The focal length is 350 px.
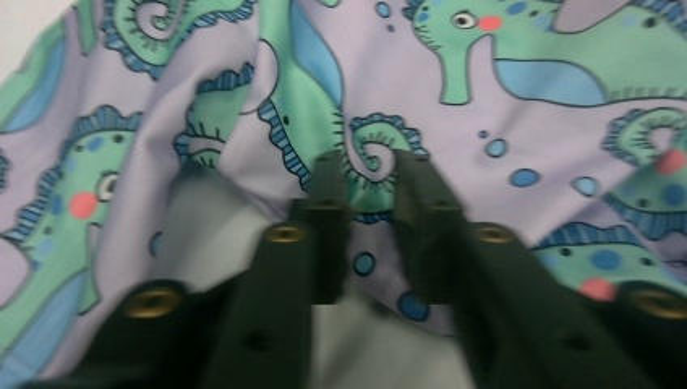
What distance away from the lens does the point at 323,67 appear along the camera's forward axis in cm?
14.3

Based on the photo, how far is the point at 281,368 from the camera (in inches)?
1.90

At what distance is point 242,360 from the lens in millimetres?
50

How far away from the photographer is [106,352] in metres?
0.05

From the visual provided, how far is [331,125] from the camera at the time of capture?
13.3cm

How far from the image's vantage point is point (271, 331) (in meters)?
0.05

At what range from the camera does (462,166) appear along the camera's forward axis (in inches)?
4.99

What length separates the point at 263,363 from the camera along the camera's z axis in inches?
1.94

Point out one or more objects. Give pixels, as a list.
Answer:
- cloth [519, 98]
